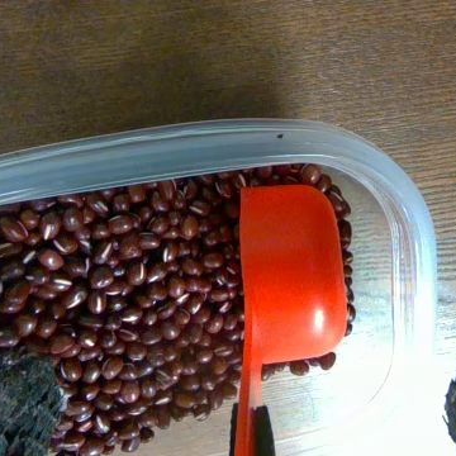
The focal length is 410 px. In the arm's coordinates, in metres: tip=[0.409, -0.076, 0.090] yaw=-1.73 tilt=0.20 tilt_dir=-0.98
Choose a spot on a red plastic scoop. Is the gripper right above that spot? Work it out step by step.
Red plastic scoop: pixel (289, 232)
Spot straight below the gripper: (238, 286)
Offset right in the image ≈ 0.015 m
Offset up in the image ≈ 0.023 m
Image right, in the arm's axes = (cos(yaw), sin(yaw)) = (cos(-1.73), sin(-1.73)) = (-0.159, -0.987)
Image up, in the arm's axes = (-sin(yaw), cos(yaw)) = (0.987, -0.159)
Move = offset right * image right + offset up * image up = 0.015 * (-0.159, -0.987) + 0.023 * (0.987, -0.159) = (0.020, -0.018) m
New position = tip + move = (0.409, -0.076) + (0.020, -0.018) = (0.429, -0.094) m
Length of the move = sqrt(0.020^2 + (-0.018)^2) = 0.027 m
Lined up (within 0.02 m)? 0.027 >= 0.02, so no
